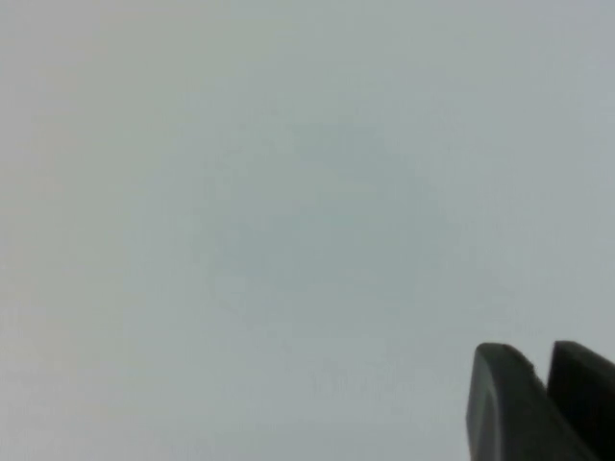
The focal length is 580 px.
Which lies at a shorter distance from the camera: the point at x=533, y=136 or the point at x=588, y=396?

point at x=588, y=396

For this image, determine the depth of the point at x=137, y=111. (Unit: centimetres) Number only.

35.9

Distance from camera to the point at x=396, y=245 minus distance to the point at x=517, y=365: what is it (centimetres)? Number only.

26.0

Check whether the distance from the camera to the point at x=513, y=139 exceeds 70 centimeters.

no

Distance, the point at x=517, y=365 to the point at x=137, y=111 (centimetres)? Number only.

31.1

